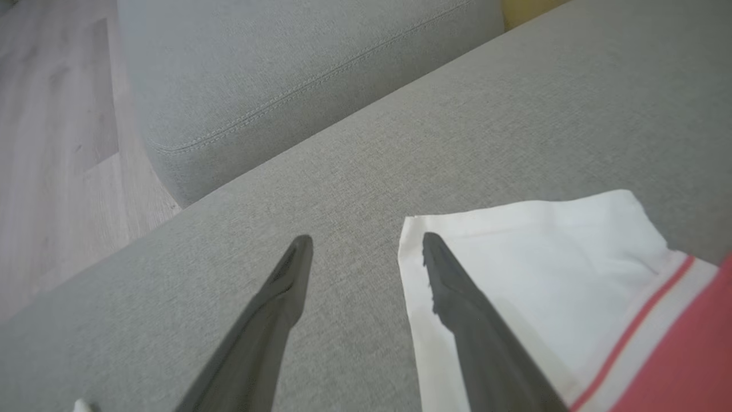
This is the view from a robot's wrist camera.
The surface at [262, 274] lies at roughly 18.2 cm from the camera.
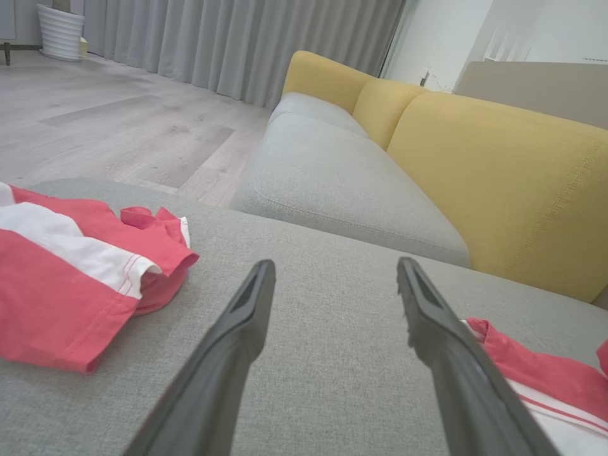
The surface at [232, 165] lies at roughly 169.5 cm from the camera.
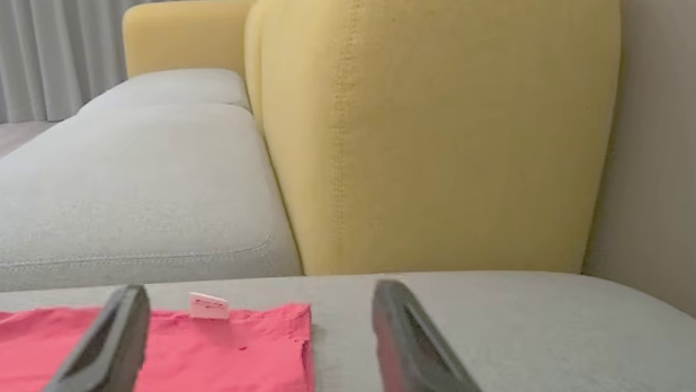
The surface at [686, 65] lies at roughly 56.9 cm from the camera.
